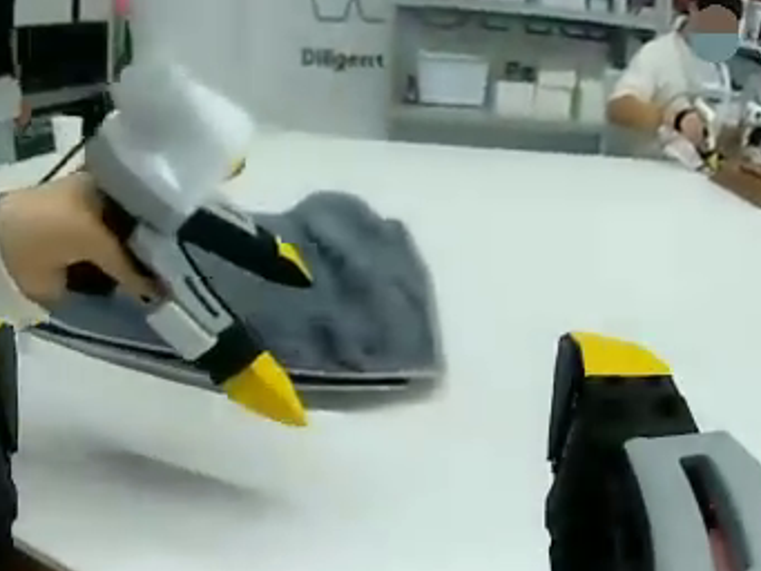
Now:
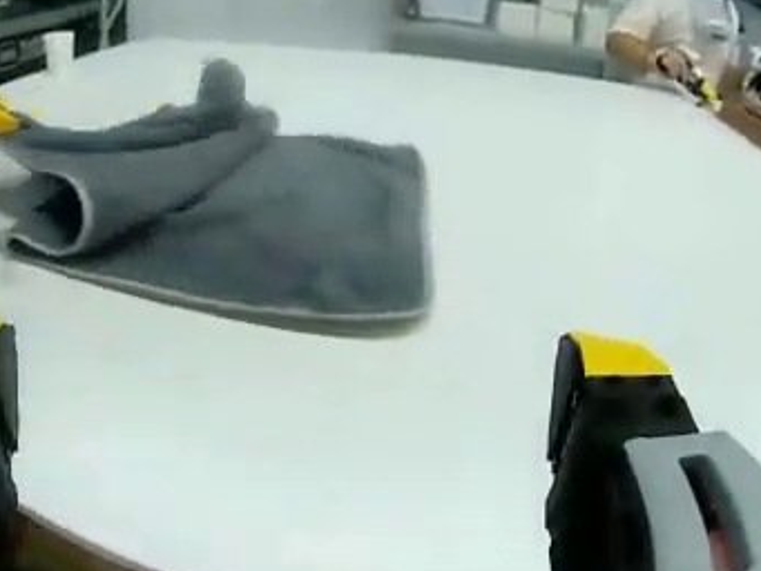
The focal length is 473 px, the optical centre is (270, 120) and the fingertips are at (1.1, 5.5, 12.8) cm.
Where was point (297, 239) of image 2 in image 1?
[307, 304]
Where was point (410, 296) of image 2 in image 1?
[421, 358]
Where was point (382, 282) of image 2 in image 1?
[392, 344]
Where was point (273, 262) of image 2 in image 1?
[284, 325]
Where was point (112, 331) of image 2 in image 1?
[126, 397]
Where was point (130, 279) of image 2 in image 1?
[144, 351]
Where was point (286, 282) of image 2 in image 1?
[298, 343]
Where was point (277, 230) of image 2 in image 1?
[287, 296]
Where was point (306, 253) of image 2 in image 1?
[316, 317]
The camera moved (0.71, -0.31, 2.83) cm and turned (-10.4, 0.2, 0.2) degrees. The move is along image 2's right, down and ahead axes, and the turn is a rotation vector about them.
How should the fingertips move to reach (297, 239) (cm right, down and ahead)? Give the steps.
Same point in image 1: (307, 304)
Lens distortion: too large to triangulate
Estimated depth ~ 38.1 cm
Right of the camera ~ 2.2 cm
Down from the camera ~ 9.8 cm
Offset = (right, down, depth) - fingertips = (2.2, 9.8, 38.1) - (1.1, 5.5, 12.8) = (1.1, 4.3, 25.3) cm
If I closed now, would that point be between the fingertips? no
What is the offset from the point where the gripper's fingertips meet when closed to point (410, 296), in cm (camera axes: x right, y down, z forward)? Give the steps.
Same point in image 1: (421, 358)
Lens distortion: too large to triangulate
Estimated depth ~ 30.8 cm
Right of the camera ~ 9.9 cm
Down from the camera ~ 12.4 cm
Offset = (right, down, depth) - fingertips = (9.9, 12.4, 30.8) - (1.1, 5.5, 12.8) = (8.8, 6.9, 18.0) cm
If I closed now, would that point be between the fingertips? no
